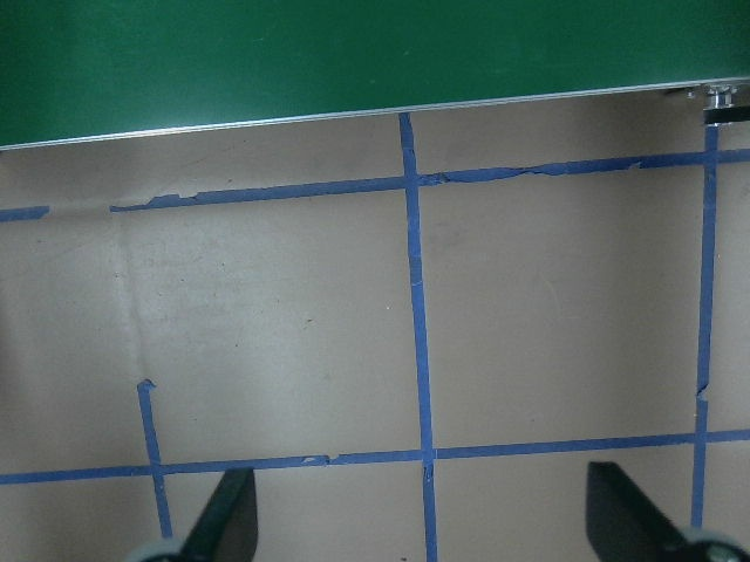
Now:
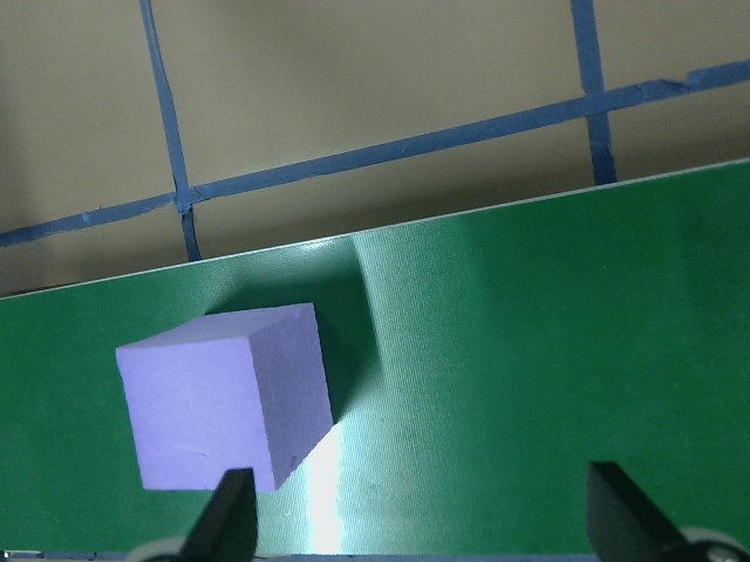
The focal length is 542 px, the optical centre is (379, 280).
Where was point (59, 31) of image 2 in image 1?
out of view
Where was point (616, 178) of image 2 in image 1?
out of view
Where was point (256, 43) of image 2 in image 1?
out of view
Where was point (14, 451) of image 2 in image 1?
out of view
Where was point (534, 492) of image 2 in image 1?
[325, 75]
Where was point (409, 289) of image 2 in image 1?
out of view
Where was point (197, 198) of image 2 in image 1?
out of view
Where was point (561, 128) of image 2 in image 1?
out of view
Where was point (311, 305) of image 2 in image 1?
out of view
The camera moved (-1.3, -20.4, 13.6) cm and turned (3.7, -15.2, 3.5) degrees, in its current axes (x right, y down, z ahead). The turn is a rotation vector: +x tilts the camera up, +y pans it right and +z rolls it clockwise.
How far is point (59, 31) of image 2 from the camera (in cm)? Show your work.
Same point in image 1: out of view, so can't triangulate
Estimated depth ≈ 35.1 cm
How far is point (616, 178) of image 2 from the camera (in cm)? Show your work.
Same point in image 1: out of view, so can't triangulate
Estimated depth ≈ 27.2 cm
